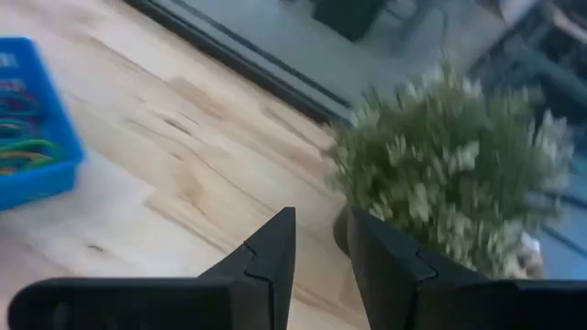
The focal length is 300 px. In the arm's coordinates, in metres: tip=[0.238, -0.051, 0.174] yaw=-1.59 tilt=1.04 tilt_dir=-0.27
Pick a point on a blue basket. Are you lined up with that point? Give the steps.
Blue basket: pixel (31, 184)
Spot straight below the gripper: (216, 312)
Error right in the image ≈ -0.162 m
Error up in the image ≈ 0.076 m
Image right, in the arm's axes = (cos(yaw), sin(yaw)) = (cos(-1.59), sin(-1.59)) = (-0.019, -1.000)
Image up, in the arm's axes = (-sin(yaw), cos(yaw)) = (1.000, -0.019)
Move = error right · image right + error up · image up = -0.162 · (-0.019, -1.000) + 0.076 · (1.000, -0.019) = (0.079, 0.161) m
Goal = tip + move = (0.238, -0.051) + (0.079, 0.161) = (0.317, 0.110) m
Distance to move = √(0.079² + 0.161²) = 0.179 m
Lined up (within 0.02 m)? 0.179 ≥ 0.02, so no
